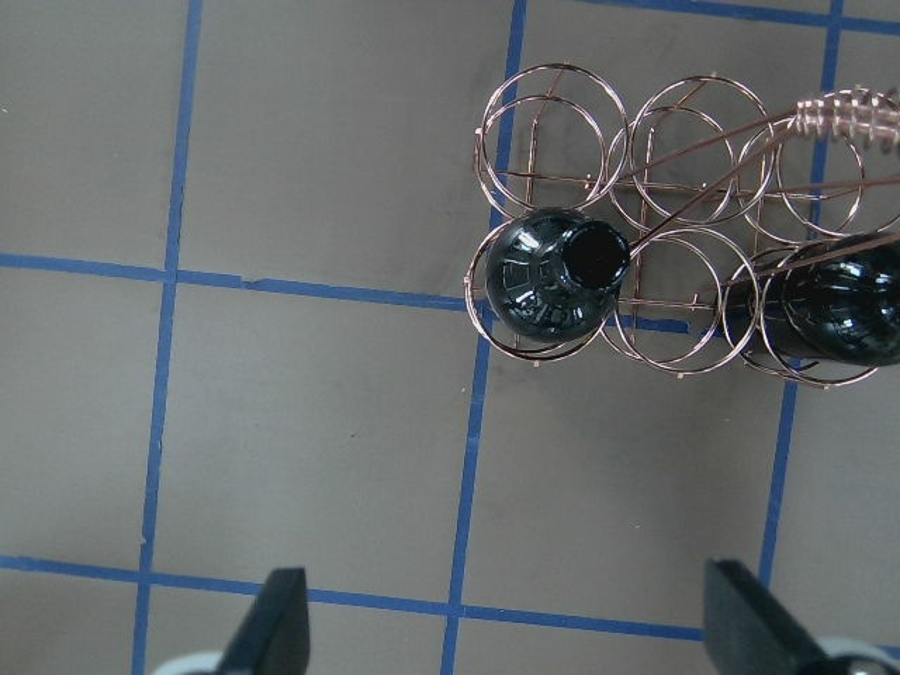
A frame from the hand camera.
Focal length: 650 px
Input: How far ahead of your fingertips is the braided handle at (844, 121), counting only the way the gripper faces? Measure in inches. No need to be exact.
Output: Approx. 1 in.
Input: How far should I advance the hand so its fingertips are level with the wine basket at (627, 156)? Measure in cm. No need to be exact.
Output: Approx. 31 cm.
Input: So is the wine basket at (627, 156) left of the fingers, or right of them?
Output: Right.
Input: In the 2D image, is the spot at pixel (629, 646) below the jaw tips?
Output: Yes.
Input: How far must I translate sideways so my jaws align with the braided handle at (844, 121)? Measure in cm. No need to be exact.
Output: Right by 10 cm.
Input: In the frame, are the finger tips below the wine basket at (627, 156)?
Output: Yes.
